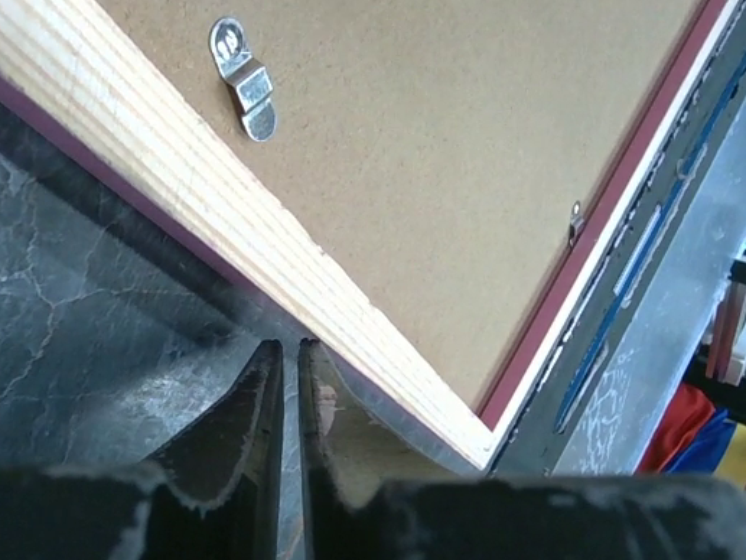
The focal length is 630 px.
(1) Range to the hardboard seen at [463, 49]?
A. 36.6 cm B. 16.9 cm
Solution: B. 16.9 cm
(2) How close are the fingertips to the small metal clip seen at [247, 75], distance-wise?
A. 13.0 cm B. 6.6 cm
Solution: B. 6.6 cm
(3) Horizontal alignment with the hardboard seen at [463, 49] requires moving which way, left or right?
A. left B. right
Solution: B. right
